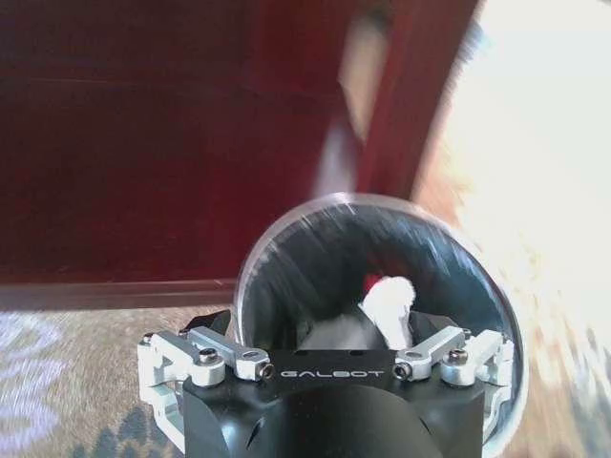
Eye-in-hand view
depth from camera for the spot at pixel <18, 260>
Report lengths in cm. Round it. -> 48
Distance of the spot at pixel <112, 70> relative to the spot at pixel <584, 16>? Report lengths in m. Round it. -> 1.60
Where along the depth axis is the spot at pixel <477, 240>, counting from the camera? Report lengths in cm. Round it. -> 69
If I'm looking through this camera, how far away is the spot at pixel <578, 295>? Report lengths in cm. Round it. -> 64
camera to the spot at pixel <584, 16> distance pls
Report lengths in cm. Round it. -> 135
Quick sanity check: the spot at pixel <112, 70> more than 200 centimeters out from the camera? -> no
